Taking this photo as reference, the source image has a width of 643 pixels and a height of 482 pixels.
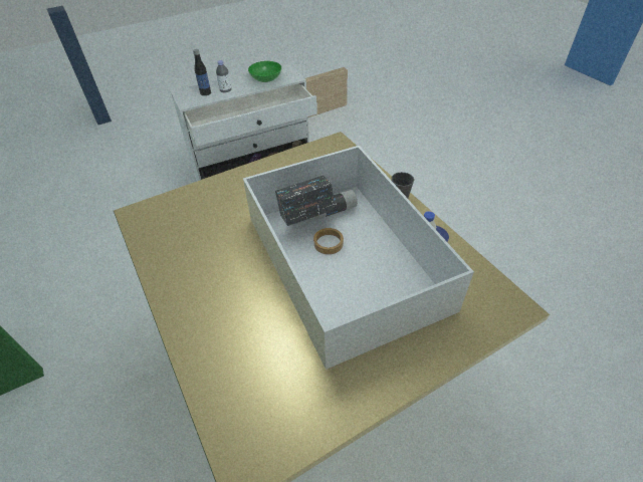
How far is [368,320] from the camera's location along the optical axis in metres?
1.010

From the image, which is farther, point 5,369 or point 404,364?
point 5,369

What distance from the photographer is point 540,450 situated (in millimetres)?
1649

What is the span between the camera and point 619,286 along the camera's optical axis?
2.164 metres

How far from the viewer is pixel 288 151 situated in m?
1.731

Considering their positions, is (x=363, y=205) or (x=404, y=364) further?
(x=363, y=205)

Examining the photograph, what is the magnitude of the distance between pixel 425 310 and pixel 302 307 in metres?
0.307

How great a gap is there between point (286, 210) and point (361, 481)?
3.387 feet

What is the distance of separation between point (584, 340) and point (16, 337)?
2592mm

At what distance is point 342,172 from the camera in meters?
1.489

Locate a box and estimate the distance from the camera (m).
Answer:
(305, 200), 1.315 m

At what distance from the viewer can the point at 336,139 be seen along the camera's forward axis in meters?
1.782

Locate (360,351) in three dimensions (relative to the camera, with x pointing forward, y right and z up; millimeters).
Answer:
(1100, 97, -278)

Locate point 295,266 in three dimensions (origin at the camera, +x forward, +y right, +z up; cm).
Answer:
(131.3, -7.7, -7.7)

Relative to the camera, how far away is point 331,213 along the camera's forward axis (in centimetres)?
143.6

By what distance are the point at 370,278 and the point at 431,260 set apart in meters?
0.181

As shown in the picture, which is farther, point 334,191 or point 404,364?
point 334,191

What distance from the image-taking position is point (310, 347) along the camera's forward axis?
3.697 feet
